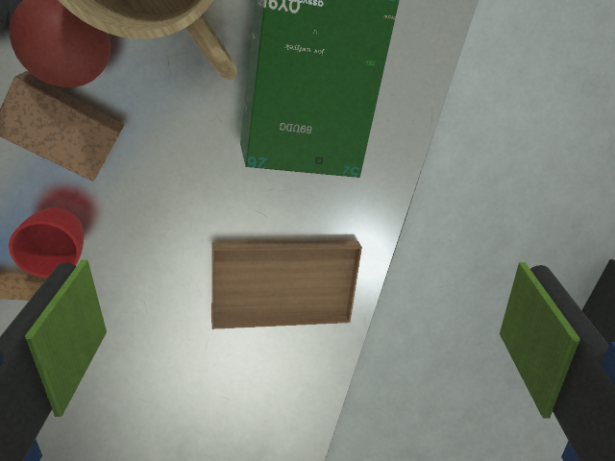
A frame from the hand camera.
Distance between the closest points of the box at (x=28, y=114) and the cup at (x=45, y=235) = 3.8 cm
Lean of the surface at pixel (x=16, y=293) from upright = 90°
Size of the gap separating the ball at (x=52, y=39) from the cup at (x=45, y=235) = 9.8 cm
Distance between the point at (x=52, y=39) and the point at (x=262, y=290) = 26.1 cm
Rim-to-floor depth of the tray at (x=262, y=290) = 1.0 cm
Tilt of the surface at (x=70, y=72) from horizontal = 39°
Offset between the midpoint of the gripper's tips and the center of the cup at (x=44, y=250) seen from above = 18.2 cm
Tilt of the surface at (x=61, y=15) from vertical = 51°
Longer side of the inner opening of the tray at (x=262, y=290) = 13.0 cm
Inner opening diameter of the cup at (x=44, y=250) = 4.3 cm
